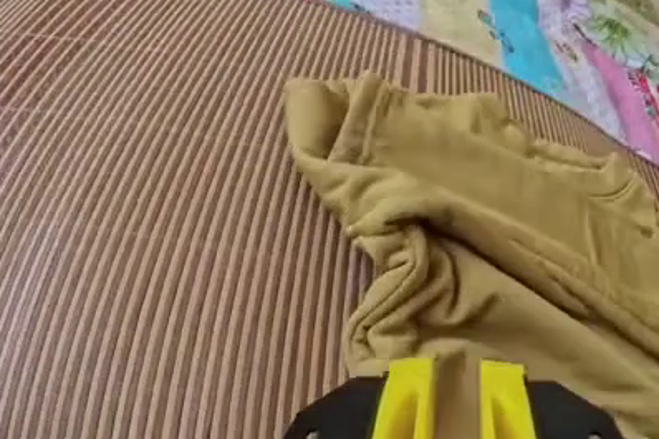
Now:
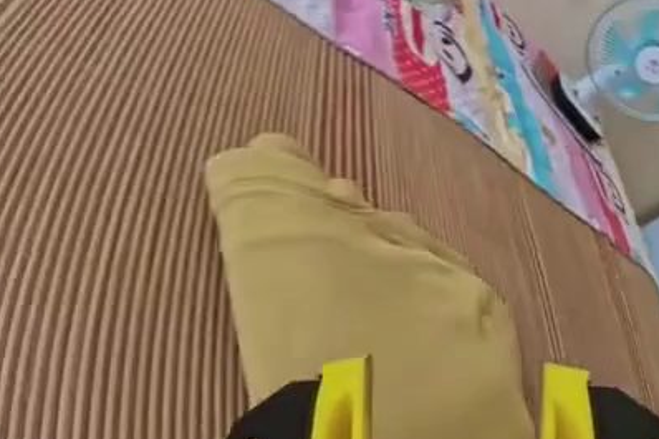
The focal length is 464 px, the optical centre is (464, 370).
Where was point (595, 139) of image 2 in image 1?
out of view
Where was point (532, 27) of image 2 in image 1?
out of view
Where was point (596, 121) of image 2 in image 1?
out of view
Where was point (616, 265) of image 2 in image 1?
out of view
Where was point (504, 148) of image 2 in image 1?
out of view
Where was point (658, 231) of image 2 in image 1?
out of view
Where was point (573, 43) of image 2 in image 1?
out of view
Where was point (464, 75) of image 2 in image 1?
out of view
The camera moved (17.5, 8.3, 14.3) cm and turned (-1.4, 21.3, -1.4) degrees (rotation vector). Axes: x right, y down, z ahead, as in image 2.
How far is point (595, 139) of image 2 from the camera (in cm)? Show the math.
In image 1: out of view, so can't triangulate
Depth ≈ 121.0 cm
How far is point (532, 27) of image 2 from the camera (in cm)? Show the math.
In image 1: out of view, so can't triangulate
Depth ≈ 115.1 cm
